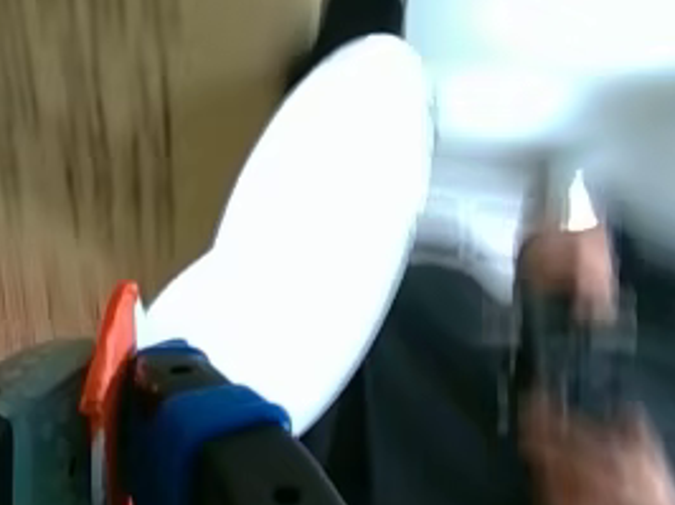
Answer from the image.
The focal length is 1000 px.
depth reading for the spot at pixel (655,57): 2805 millimeters.
the spot at pixel (262,100) depth estimate: 148 millimeters.
range to the spot at pixel (189,432): 95 millimeters.
farther target (the spot at pixel (52,130), the spot at pixel (554,171)): The spot at pixel (554,171).
distance camera to the spot at pixel (161,79): 149 millimeters.
the spot at pixel (189,432) distance from the spot at pixel (52,130): 77 millimeters.
distance from camera to the spot at pixel (559,171): 2893 millimeters.
